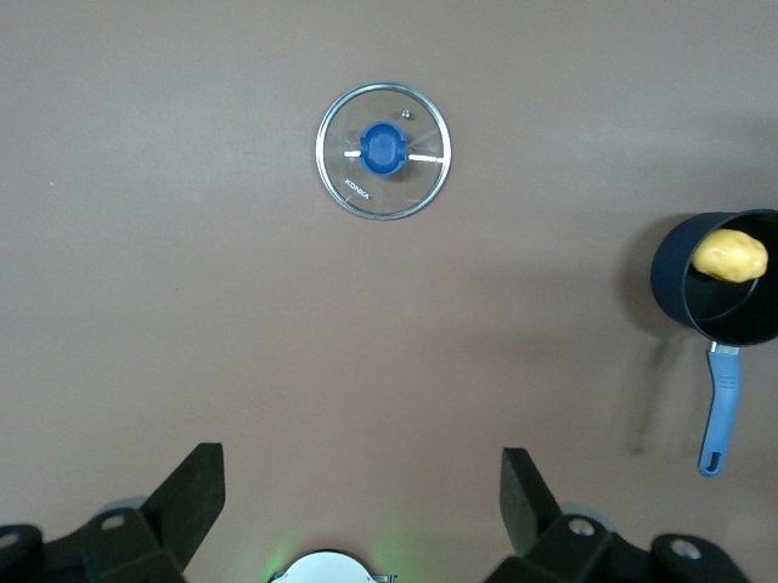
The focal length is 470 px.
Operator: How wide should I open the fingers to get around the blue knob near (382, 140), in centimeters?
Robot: 5.3 centimeters
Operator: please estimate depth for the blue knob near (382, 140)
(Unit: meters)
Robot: 0.552 meters
